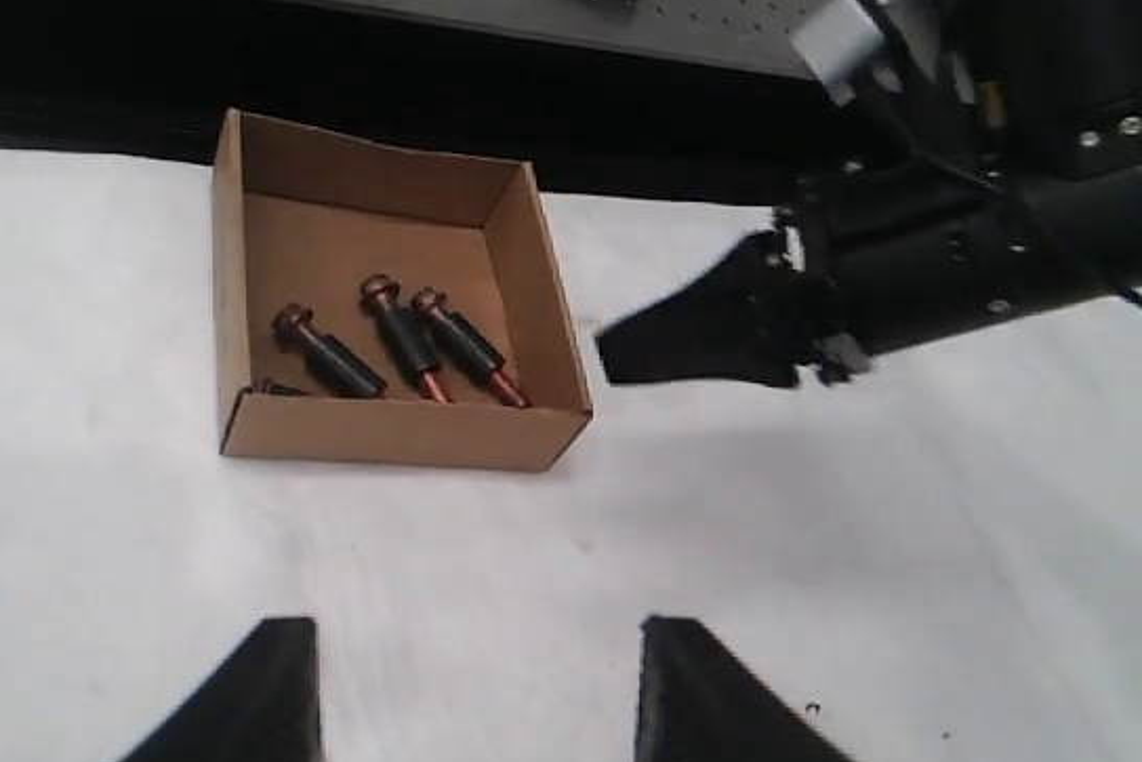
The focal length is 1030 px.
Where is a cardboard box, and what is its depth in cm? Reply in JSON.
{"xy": [316, 211], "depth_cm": 52.1}
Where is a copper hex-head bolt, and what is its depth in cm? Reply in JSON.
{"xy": [457, 337], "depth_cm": 48.8}
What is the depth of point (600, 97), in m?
0.626
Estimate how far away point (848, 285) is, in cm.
34.2
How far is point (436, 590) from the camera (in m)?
0.432
